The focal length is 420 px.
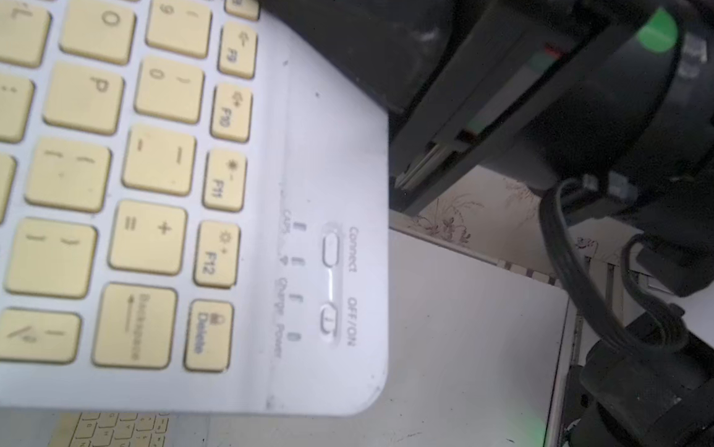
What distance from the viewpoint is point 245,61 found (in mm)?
107

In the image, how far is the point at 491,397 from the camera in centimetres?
40.7

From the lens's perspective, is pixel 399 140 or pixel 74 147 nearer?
pixel 74 147

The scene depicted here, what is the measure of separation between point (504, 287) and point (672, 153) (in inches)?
17.42

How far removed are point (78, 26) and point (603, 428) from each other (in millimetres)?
393

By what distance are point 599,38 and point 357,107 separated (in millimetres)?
54

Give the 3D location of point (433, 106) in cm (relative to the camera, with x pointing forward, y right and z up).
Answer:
(11.0, 1.8, 2.7)

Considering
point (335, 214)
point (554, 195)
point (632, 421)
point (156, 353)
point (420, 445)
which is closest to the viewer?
point (156, 353)

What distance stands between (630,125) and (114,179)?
128mm

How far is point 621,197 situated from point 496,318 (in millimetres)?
393

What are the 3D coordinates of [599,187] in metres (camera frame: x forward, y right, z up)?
(0.129, 0.070, 0.009)

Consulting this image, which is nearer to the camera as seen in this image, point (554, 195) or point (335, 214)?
point (335, 214)

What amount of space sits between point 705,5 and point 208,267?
0.141 m

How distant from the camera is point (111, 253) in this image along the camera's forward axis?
0.081 meters

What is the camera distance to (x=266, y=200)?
0.320ft

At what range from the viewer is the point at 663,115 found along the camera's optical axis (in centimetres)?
11.6

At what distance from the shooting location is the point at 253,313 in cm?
8.7

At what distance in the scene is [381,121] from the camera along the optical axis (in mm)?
116

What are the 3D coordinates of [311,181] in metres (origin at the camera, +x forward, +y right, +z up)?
(0.103, -0.012, 0.009)

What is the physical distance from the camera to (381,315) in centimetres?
9.7

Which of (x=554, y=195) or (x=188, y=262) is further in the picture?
(x=554, y=195)

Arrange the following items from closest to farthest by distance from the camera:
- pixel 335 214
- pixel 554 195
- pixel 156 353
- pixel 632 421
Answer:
pixel 156 353
pixel 335 214
pixel 554 195
pixel 632 421

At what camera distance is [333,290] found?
3.76 inches
